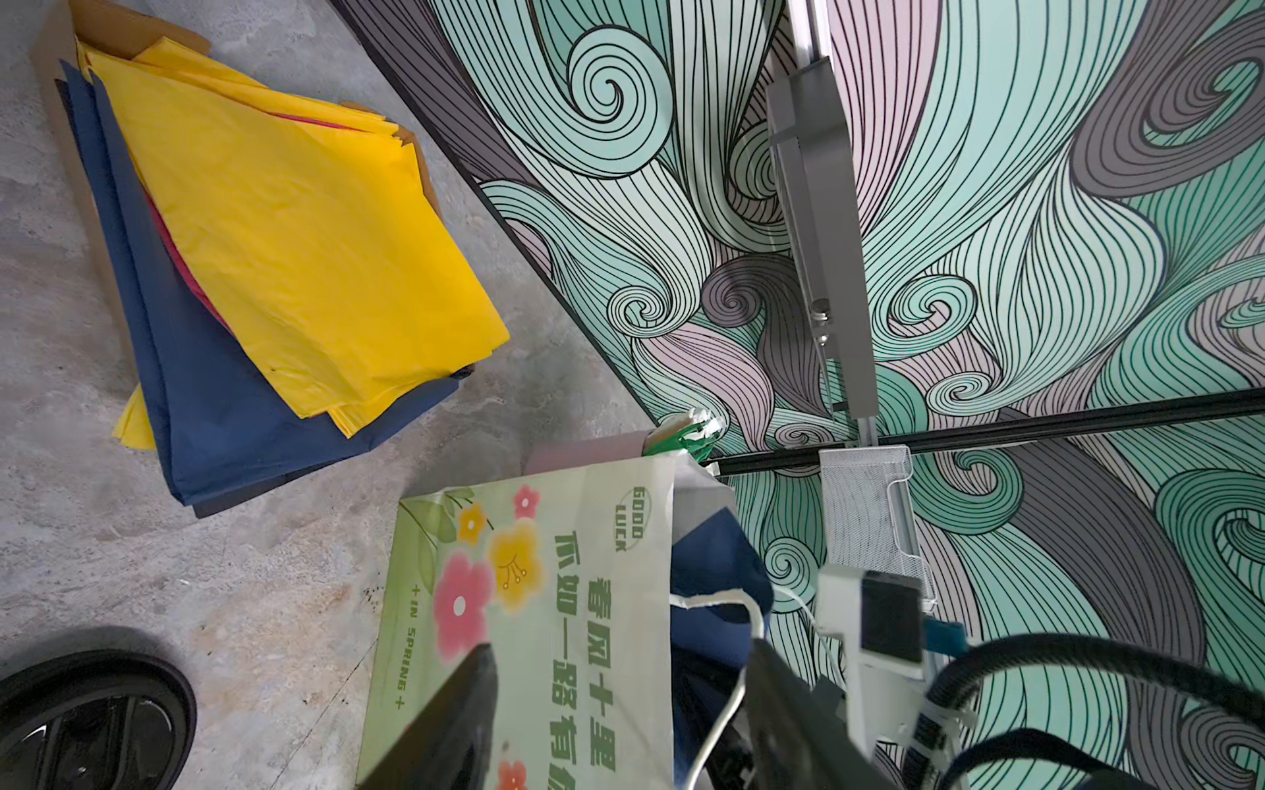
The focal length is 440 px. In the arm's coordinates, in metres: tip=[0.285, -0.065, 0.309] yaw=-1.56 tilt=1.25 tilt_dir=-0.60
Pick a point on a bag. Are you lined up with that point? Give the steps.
Bag: pixel (529, 563)
Going straight down, the gripper lands at: (113, 642)
Offset right in the picture ≈ 0.142 m
Offset up in the picture ≈ 0.040 m
Picture right, in the arm's axes = (cos(yaw), sin(yaw)) = (cos(-1.56), sin(-1.56)) = (0.011, -1.000)
Picture up, in the arm's axes = (-sin(yaw), cos(yaw)) = (1.000, 0.011)
Move = offset right × picture right + offset up × picture up = 0.142 × (0.011, -1.000) + 0.040 × (1.000, 0.011) = (0.042, -0.142) m
Goal = tip + move = (0.285, -0.065) + (0.042, -0.142) = (0.327, -0.207) m
Distance to move = √(0.042² + (-0.142)²) = 0.148 m
Lined up (within 0.02 m)? 0.148 ≥ 0.02, so no
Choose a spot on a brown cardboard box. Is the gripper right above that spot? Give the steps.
Brown cardboard box: pixel (120, 31)
Going straight down, the gripper lands at: (113, 642)
Offset right in the picture ≈ -0.105 m
Offset up in the picture ≈ 0.279 m
Picture right, in the arm's axes = (cos(yaw), sin(yaw)) = (cos(-1.56), sin(-1.56)) = (0.011, -1.000)
Picture up, in the arm's axes = (-sin(yaw), cos(yaw)) = (1.000, 0.011)
Move = offset right × picture right + offset up × picture up = -0.105 × (0.011, -1.000) + 0.279 × (1.000, 0.011) = (0.278, 0.108) m
Goal = tip + move = (0.285, -0.065) + (0.278, 0.108) = (0.563, 0.043) m
Distance to move = √(0.278² + 0.108²) = 0.298 m
Lined up (within 0.02 m)? 0.298 ≥ 0.02, so no
